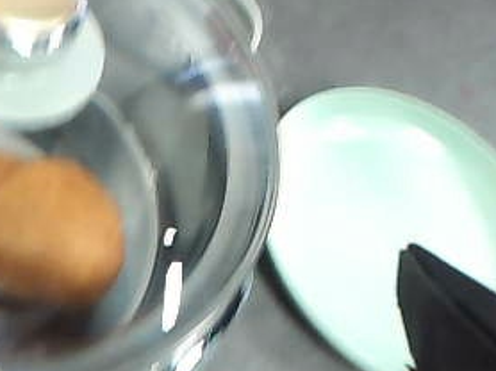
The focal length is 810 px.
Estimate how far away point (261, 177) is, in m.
0.34
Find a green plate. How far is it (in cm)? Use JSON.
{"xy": [382, 173], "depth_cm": 55.2}
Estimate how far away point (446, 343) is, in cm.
10.8
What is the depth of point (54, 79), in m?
0.29
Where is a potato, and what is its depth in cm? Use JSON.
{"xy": [29, 229], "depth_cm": 33.0}
